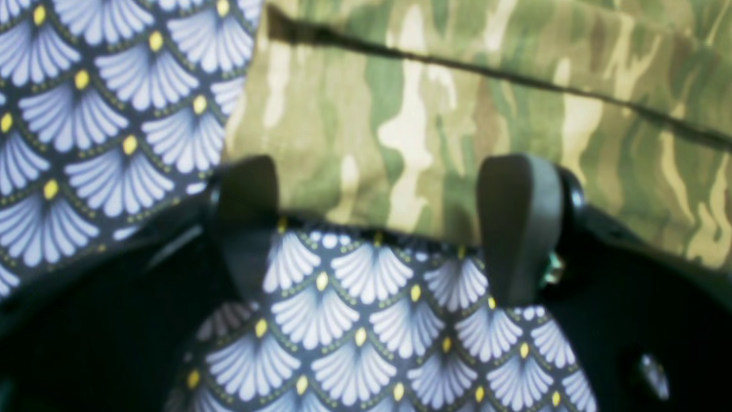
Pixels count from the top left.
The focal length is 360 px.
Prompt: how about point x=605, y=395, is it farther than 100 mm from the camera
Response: No.

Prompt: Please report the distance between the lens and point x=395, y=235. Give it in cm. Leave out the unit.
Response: 14.6

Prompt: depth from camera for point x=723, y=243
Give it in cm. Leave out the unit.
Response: 17.3

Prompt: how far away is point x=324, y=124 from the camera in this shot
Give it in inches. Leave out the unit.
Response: 5.6

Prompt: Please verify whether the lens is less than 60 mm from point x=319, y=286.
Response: No.

